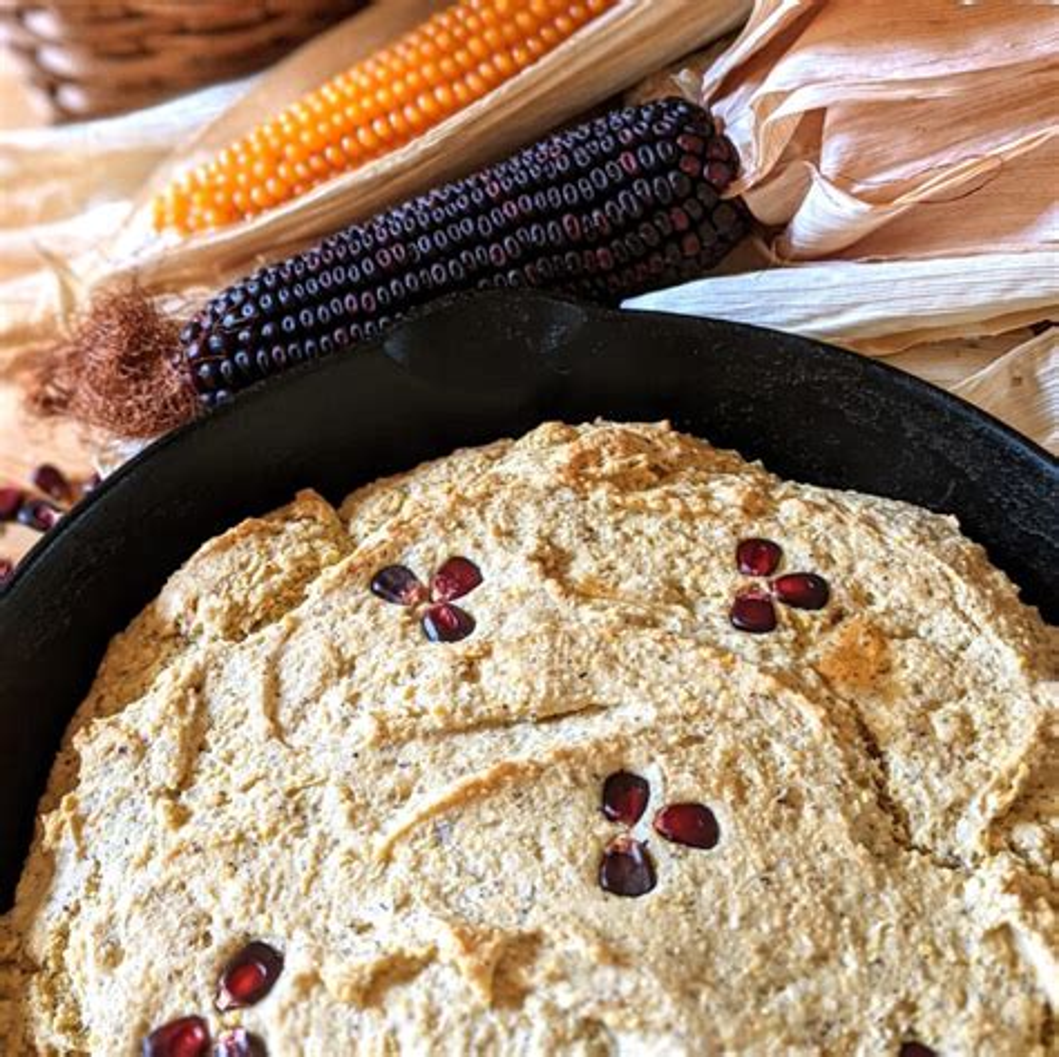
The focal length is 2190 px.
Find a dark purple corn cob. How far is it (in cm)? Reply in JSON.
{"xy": [492, 237], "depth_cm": 52.8}
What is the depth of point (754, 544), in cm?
46.9
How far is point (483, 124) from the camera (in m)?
0.56
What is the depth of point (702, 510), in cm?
47.4
